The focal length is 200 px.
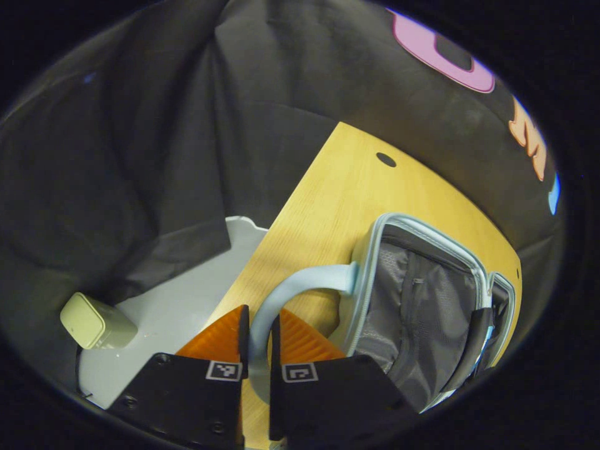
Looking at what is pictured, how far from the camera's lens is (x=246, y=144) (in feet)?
1.95

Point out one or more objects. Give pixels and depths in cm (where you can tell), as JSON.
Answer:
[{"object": "suitcase", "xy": [427, 294], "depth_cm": 19.5}, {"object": "table", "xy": [340, 187], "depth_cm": 32.1}, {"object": "small pale-green box", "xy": [95, 322]}, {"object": "pale-blue loop handle", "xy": [277, 300], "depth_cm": 13.0}]

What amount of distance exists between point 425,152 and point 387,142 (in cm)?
12.2

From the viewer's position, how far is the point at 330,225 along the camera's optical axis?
0.26m

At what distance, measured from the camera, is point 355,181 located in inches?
13.62

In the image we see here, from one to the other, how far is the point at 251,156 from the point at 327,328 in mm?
635

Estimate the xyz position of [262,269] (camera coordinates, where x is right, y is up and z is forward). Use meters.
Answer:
(-0.039, -0.053, 0.202)

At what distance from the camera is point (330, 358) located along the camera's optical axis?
0.256 ft

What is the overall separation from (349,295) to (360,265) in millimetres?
31

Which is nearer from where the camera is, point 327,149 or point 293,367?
point 293,367

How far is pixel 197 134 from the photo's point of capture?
0.45 m

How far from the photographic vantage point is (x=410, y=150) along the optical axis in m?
0.48

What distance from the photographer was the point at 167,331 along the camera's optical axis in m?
0.61

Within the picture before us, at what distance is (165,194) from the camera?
49.4 centimetres

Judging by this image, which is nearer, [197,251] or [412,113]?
[412,113]

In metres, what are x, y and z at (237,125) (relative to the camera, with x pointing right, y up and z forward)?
(-0.177, 0.346, 0.520)

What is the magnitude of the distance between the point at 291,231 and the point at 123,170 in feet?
1.42

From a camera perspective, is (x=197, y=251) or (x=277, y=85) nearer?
(x=277, y=85)
